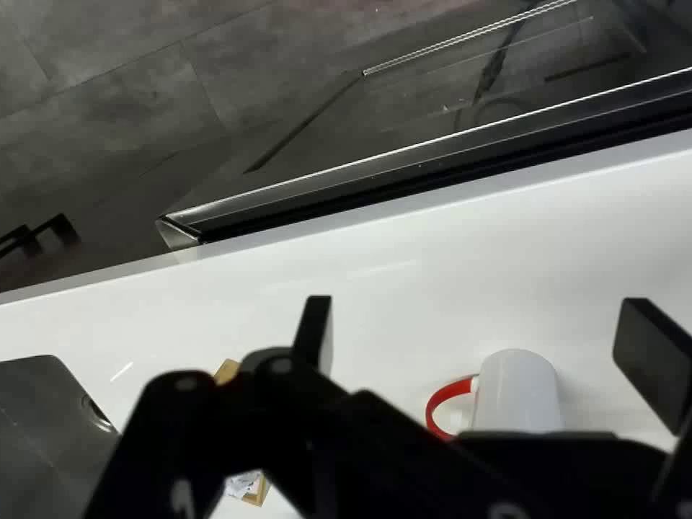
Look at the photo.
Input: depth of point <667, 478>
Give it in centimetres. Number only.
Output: 7.2
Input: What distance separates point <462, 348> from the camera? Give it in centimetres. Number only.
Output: 52.8
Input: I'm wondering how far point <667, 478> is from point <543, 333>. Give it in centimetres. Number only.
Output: 44.3
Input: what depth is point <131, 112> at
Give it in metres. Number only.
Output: 1.615
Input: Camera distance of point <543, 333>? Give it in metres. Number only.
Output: 0.490
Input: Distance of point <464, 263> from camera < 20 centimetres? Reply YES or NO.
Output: NO
